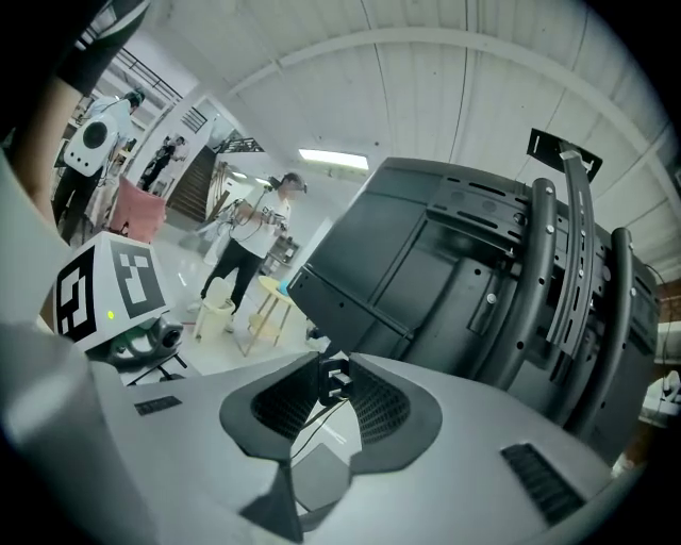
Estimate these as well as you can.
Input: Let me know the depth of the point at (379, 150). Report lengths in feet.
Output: 6.0 ft
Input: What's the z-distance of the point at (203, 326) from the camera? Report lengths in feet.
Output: 3.6 ft
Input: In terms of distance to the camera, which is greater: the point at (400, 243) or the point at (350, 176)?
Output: the point at (350, 176)
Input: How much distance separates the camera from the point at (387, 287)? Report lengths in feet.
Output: 1.2 ft
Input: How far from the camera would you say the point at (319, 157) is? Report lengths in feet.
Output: 6.6 ft
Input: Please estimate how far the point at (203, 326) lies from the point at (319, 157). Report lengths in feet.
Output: 8.1 ft
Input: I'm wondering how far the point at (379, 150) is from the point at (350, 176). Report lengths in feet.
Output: 2.6 ft
